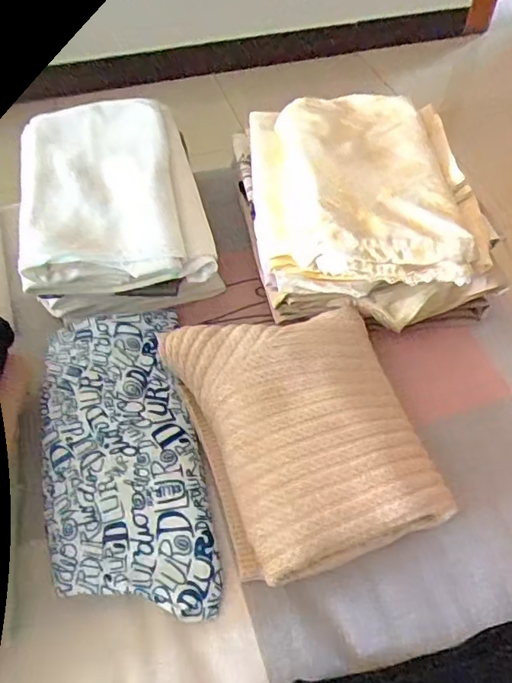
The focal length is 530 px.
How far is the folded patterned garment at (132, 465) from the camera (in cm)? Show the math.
Opposite edges: (132, 315), (183, 621)
Real size: about 28.0 cm
Apparent size = sqrt((183 - 132)^2 + (621 - 315)^2) = 310 px
Distance = focal length * real size / apparent size = 530 * 28.0 / 310 = 47.9 cm
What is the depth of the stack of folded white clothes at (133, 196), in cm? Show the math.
Opposite edges: (121, 100), (121, 313)
Real size: about 24.3 cm
Apparent size = 313 - 100 = 213 px
Distance = focal length * real size / apparent size = 530 * 24.3 / 213 = 60.5 cm
